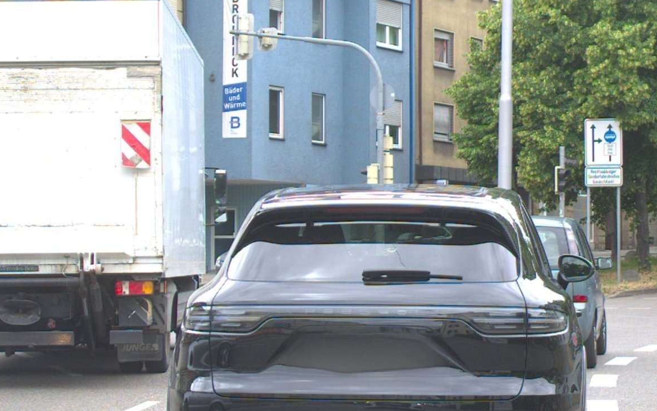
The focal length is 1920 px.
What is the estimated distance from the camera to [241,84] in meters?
59.1

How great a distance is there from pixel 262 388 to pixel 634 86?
124ft

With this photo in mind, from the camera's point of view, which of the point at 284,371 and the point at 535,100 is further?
the point at 535,100

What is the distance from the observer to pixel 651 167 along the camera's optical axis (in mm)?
47526

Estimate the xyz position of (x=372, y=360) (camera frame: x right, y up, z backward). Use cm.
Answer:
(19, -65, -812)

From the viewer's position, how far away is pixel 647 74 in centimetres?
4501

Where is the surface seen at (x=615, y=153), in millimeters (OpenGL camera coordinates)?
(6831, 1217, -45750)

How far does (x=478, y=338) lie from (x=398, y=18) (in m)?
55.9

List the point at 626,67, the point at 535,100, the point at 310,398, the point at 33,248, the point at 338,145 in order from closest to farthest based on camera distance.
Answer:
the point at 310,398
the point at 33,248
the point at 626,67
the point at 535,100
the point at 338,145

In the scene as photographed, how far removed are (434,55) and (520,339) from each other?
59.5 m

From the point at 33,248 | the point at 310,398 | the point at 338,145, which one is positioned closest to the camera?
the point at 310,398

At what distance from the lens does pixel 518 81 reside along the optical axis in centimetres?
4916

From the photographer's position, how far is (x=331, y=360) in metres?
8.13

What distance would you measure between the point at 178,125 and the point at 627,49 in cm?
2986

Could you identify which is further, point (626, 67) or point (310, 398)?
point (626, 67)

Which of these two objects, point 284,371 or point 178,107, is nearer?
point 284,371

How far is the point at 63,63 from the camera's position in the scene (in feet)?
54.4

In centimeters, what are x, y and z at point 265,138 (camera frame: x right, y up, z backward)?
(-191, 203, -5874)

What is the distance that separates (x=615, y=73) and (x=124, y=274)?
3024 centimetres

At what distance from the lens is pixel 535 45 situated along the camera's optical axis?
4908cm

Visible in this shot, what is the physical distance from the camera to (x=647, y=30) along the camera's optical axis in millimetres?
45201

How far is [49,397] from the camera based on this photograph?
53.7 feet

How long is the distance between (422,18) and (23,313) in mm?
48978
